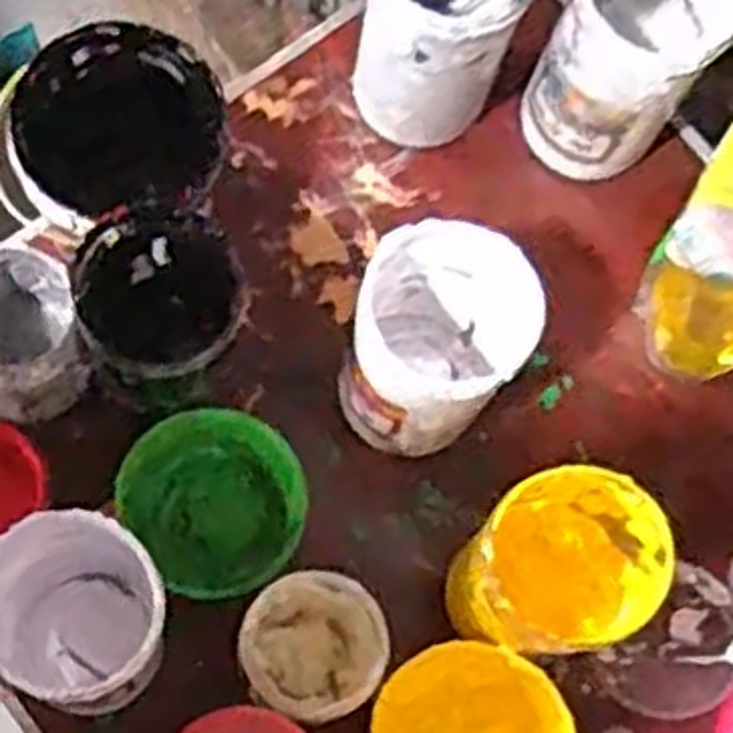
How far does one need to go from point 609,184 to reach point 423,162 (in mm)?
123

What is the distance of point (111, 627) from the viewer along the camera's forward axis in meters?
0.749

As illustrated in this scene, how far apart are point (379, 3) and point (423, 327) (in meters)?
0.194

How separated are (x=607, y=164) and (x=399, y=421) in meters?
0.236

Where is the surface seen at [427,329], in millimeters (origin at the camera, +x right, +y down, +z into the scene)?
(38, -21, 813)

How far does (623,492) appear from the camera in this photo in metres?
0.668

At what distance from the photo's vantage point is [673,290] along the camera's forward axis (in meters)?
0.798

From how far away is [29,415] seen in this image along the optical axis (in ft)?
2.486

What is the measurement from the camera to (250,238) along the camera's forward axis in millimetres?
831

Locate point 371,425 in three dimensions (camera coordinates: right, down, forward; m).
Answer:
(0.002, 0.038, 0.766)

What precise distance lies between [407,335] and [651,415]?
16.5cm

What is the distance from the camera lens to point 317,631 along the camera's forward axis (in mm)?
750

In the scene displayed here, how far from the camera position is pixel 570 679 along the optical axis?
2.485 ft

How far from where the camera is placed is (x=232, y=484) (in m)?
0.766

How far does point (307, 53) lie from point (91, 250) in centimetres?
27.4

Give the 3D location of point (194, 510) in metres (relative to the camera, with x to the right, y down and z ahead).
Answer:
(-0.108, 0.091, 0.771)

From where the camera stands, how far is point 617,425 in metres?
0.824
